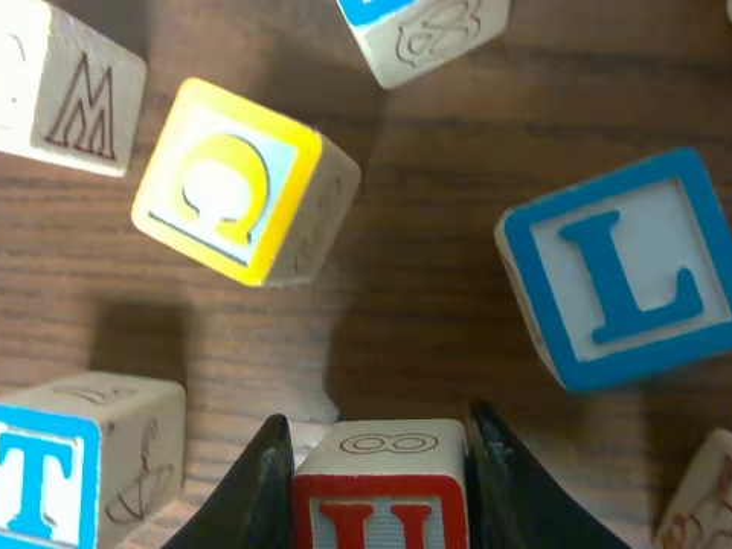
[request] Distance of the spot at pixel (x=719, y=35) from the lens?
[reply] 98 mm
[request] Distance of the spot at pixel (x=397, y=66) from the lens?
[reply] 101 mm
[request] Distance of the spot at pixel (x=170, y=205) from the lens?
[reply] 90 mm
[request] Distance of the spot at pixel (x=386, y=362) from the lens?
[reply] 113 mm
